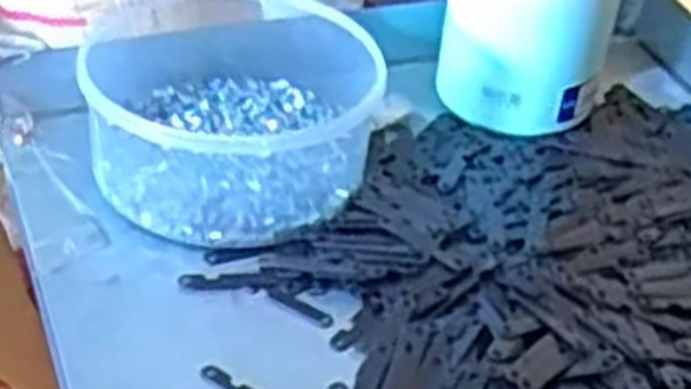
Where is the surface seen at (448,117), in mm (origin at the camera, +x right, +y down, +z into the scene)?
(58, -44, 677)

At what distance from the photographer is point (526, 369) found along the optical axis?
486 millimetres

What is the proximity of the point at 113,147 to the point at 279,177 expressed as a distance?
85 mm

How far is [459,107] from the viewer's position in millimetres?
674

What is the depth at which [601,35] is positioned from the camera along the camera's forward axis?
63.3cm

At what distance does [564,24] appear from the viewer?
0.621 meters

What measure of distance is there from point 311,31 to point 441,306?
20.0 centimetres

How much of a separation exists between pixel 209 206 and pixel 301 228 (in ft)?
0.152

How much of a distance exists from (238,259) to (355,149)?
0.096 meters

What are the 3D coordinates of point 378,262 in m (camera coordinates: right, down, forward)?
(0.015, 0.032, 0.556)

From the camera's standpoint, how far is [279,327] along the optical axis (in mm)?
527

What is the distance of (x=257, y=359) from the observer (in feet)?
1.667

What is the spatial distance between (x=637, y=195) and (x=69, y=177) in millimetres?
295

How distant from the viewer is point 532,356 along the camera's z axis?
1.620 ft

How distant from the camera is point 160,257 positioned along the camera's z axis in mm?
559

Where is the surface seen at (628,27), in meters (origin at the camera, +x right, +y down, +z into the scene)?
(0.178, -0.105, 0.762)

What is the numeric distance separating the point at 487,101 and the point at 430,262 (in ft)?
0.436

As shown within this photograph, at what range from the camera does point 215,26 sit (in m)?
0.660
